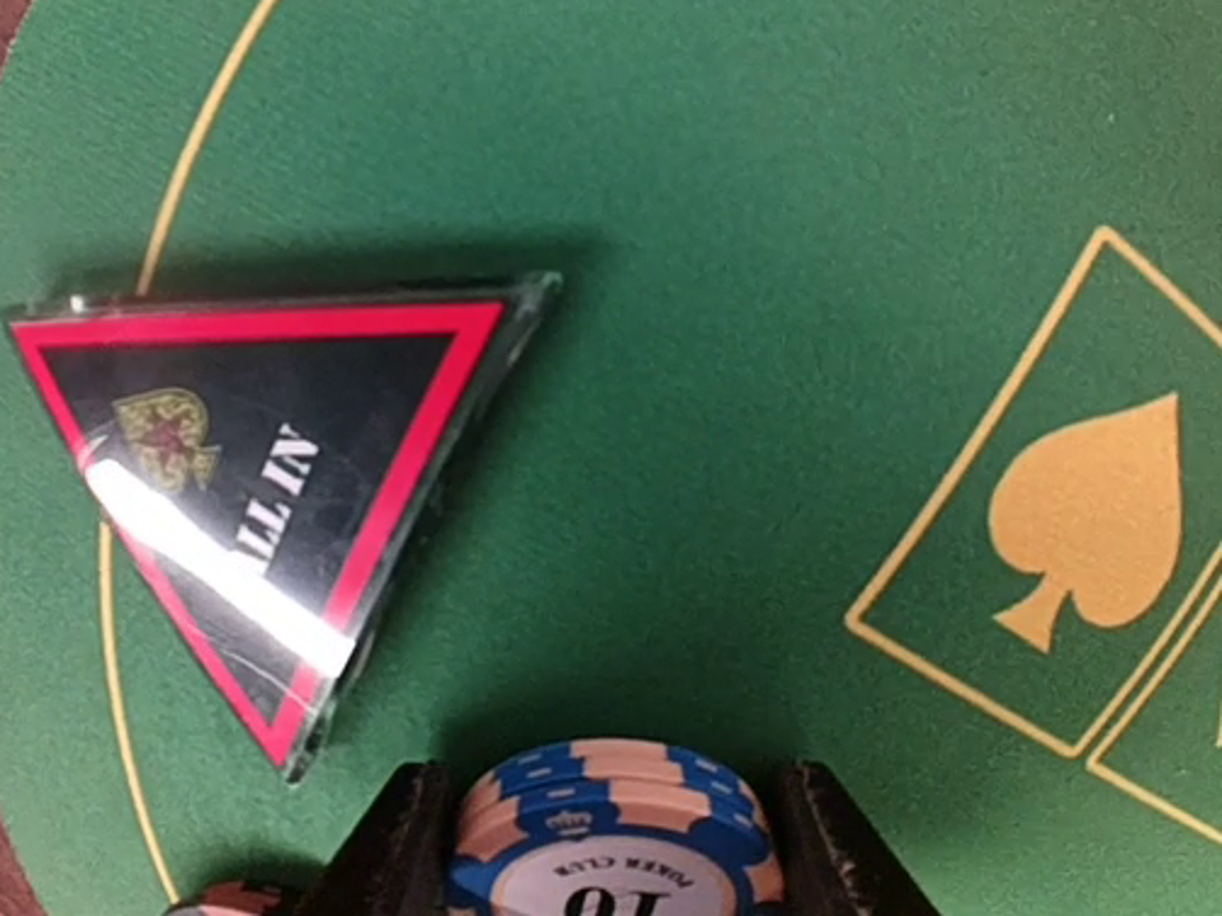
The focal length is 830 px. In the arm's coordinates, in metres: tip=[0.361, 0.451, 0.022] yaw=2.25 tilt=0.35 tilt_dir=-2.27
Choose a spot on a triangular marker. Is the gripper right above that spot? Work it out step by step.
Triangular marker: at (258, 448)
Going straight down, the gripper lands at: (610, 812)
Gap right in the image ≈ -0.035 m
Gap up in the image ≈ 0.047 m
Image right, in the arm's axes = (cos(yaw), sin(yaw)) = (cos(2.25), sin(2.25)) = (-0.628, 0.778)
Image up, in the arm's axes = (-sin(yaw), cos(yaw)) = (-0.778, -0.628)
Move = gap right * image right + gap up * image up = -0.035 * (-0.628, 0.778) + 0.047 * (-0.778, -0.628) = (-0.015, -0.057) m
Target = tip + move = (0.361, 0.451) + (-0.015, -0.057) = (0.346, 0.394) m
Length of the move = sqrt((-0.015)^2 + (-0.057)^2) = 0.059 m
Lined up (within 0.02 m)? 0.059 >= 0.02, so no
